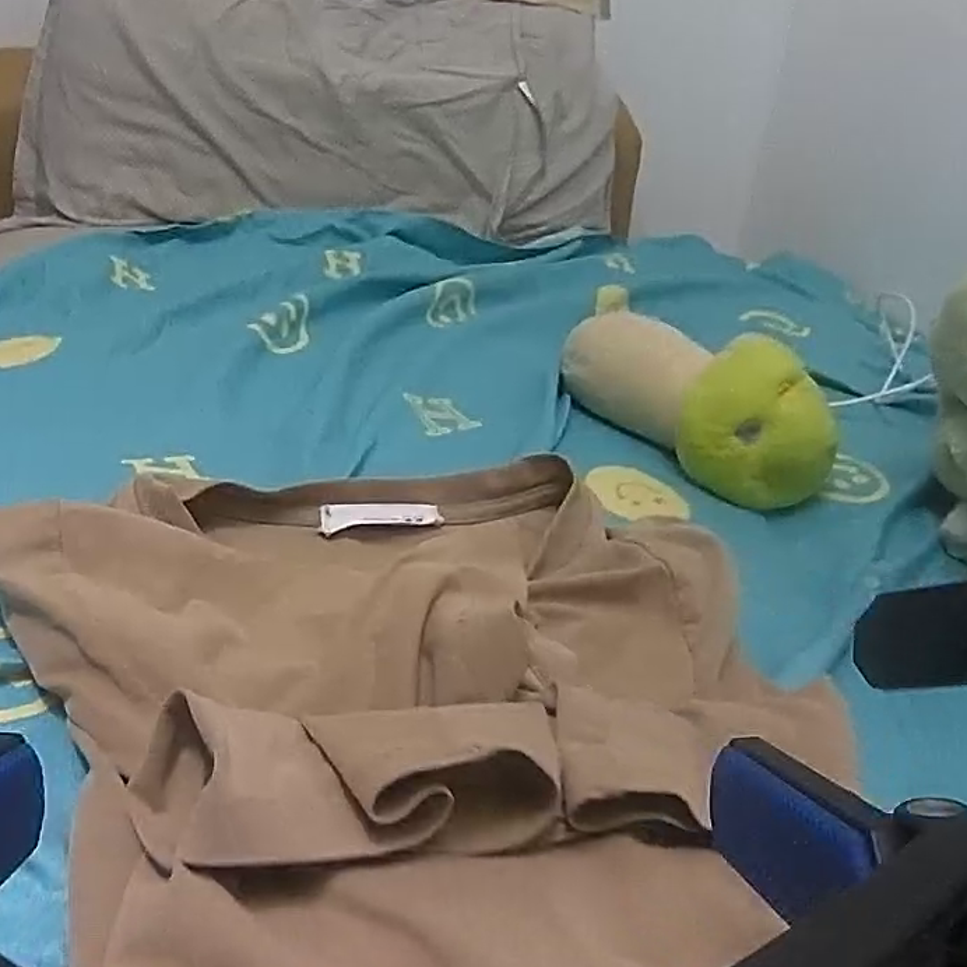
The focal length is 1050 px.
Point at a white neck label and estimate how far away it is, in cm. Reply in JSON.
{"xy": [380, 519], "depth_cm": 50.1}
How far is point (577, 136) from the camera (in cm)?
117.2
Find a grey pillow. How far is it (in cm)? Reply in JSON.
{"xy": [312, 95], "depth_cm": 105.7}
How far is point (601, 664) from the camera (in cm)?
40.8
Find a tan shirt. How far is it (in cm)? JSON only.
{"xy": [369, 667], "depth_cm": 39.3}
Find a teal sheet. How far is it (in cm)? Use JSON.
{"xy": [228, 359], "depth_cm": 69.1}
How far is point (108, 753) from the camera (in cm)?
33.6
